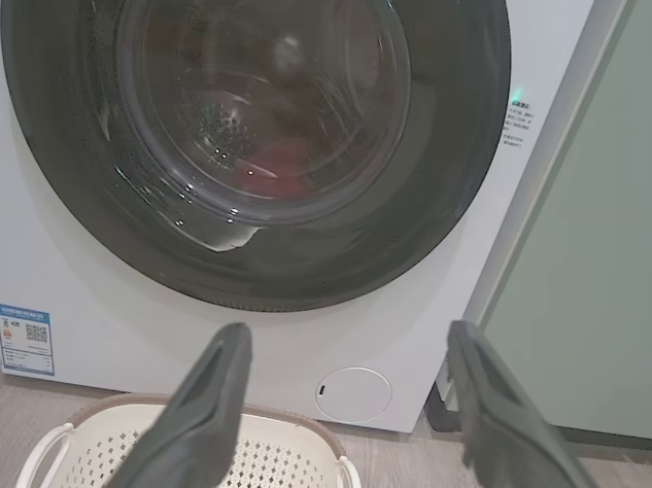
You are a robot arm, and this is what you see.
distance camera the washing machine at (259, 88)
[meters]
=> That's 0.550 m.
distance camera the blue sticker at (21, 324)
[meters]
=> That's 0.654 m.
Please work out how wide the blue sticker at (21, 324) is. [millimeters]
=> I'd estimate 70 mm.
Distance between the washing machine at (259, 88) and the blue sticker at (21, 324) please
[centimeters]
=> It's about 44.3 cm.
